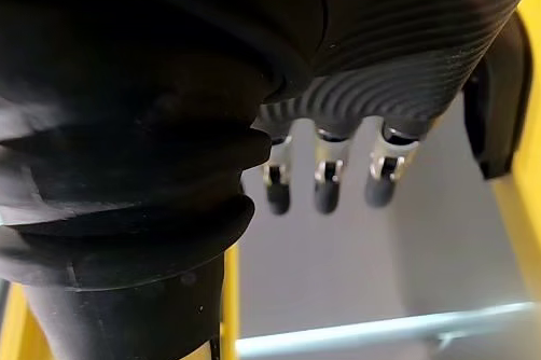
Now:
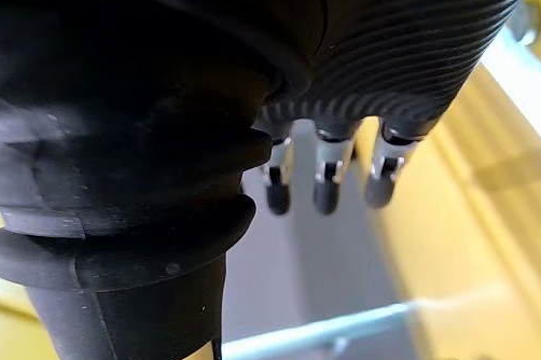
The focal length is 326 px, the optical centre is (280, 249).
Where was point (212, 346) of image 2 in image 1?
on the gripper
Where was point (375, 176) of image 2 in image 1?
on the gripper
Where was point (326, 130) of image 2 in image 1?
on the gripper
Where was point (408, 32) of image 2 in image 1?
on the gripper
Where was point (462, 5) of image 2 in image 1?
on the gripper
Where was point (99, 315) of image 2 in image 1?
on the gripper
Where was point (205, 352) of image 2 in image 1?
on the gripper
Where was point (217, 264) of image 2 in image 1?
on the gripper
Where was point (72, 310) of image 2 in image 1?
on the gripper
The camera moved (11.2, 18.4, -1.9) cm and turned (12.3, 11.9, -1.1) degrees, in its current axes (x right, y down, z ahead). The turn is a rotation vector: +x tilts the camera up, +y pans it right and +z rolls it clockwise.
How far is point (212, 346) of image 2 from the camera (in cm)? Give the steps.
Match in image 1: it moves with the camera, so can't triangulate
Estimated depth ≈ 8.1 cm
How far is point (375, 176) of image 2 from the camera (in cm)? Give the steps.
Match in image 1: it moves with the camera, so can't triangulate
Estimated depth ≈ 17.7 cm
